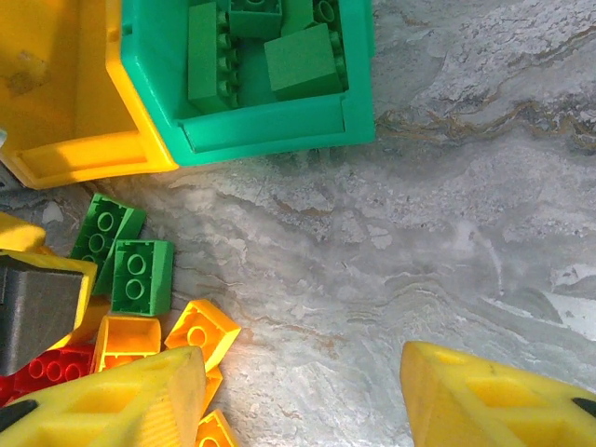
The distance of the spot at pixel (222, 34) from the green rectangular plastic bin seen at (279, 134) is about 8.0cm.
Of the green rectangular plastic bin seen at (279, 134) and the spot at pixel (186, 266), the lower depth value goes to the green rectangular plastic bin seen at (279, 134).
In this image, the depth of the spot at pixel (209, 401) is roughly 22.5cm.
